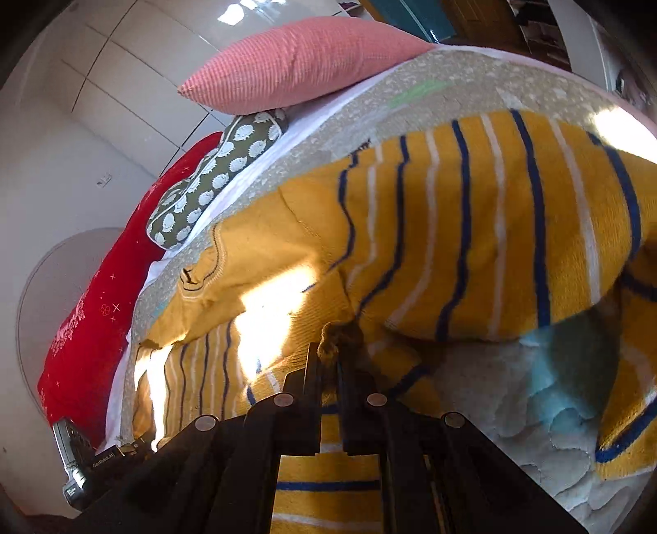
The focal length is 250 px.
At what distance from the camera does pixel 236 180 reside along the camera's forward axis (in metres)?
0.463

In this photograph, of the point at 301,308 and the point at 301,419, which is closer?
the point at 301,419

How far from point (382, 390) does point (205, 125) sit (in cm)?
218.8

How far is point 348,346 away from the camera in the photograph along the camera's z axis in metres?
0.117

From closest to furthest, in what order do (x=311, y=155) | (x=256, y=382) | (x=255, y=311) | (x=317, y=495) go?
(x=317, y=495) < (x=256, y=382) < (x=255, y=311) < (x=311, y=155)

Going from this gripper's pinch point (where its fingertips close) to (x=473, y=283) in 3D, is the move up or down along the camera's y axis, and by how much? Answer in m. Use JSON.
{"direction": "up", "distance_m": 0.036}

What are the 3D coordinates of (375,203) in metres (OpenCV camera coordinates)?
(0.031, -0.048, 0.146)

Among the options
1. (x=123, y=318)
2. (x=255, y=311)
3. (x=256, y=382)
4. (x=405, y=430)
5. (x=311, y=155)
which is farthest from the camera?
(x=123, y=318)

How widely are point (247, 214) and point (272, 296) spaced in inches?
3.77

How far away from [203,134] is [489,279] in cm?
223.0

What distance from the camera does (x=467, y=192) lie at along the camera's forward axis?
10.6 centimetres

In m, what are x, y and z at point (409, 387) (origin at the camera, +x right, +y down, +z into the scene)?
(0.035, 0.043, 0.094)

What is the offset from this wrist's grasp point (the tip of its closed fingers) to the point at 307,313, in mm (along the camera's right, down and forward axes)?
(-11, -20, 12)

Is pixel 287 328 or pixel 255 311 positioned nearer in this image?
pixel 287 328

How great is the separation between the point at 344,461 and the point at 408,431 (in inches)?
2.02

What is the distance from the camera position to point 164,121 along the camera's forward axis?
1426 millimetres

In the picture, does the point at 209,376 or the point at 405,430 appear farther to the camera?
the point at 209,376

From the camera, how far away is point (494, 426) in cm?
7.0

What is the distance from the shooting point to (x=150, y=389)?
269 millimetres

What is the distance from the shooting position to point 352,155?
0.635 feet

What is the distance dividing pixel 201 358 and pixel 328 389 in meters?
0.174

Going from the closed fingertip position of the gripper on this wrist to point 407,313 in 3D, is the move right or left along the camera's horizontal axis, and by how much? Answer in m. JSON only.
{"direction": "right", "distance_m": 0.037}

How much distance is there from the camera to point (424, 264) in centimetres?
11.5

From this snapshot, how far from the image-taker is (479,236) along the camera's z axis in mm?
94

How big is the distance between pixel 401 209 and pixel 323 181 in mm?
68

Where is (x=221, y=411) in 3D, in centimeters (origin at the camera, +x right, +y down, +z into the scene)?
(-8.4, 10.5, 17.6)

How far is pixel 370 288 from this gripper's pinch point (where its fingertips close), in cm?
4.1
